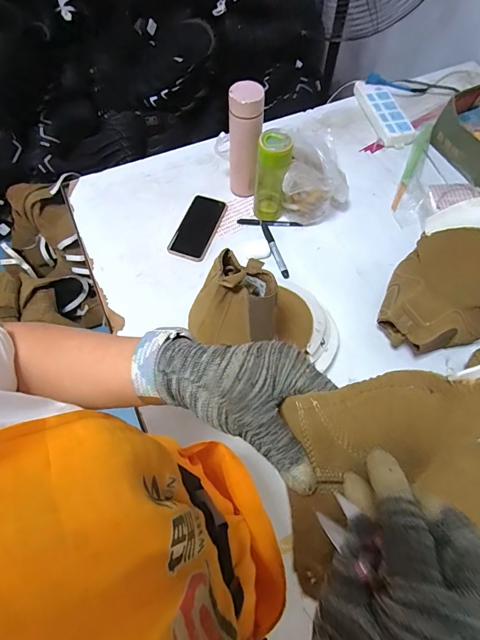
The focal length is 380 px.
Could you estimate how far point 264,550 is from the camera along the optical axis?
42.2 cm

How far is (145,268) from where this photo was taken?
0.77m

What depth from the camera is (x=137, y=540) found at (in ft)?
0.77

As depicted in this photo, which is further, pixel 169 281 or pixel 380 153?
pixel 380 153

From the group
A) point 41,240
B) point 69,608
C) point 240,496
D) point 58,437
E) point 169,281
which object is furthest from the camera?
point 41,240

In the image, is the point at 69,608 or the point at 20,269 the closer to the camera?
the point at 69,608

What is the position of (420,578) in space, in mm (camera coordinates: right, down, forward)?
(82, 118, 175)

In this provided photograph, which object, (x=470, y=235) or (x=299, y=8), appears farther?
(x=299, y=8)

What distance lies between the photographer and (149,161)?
0.92 meters

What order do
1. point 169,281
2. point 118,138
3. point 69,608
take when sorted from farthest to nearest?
point 118,138
point 169,281
point 69,608

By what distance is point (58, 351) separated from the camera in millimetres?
325

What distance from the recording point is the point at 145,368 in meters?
0.29

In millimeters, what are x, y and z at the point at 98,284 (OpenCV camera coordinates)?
(-285, -72, 750)

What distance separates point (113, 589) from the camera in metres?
0.21

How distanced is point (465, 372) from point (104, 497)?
21.1 cm

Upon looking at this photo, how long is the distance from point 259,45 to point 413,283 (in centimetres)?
147.3

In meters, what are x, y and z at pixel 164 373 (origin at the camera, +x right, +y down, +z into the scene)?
(-0.056, 0.040, 0.282)

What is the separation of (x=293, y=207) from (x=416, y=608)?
2.468 ft

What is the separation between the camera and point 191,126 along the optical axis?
4.900ft

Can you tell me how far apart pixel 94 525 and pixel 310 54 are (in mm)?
1960

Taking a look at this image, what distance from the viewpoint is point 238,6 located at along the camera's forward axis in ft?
4.97

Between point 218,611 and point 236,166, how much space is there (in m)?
0.74

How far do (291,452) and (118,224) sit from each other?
2.369 feet
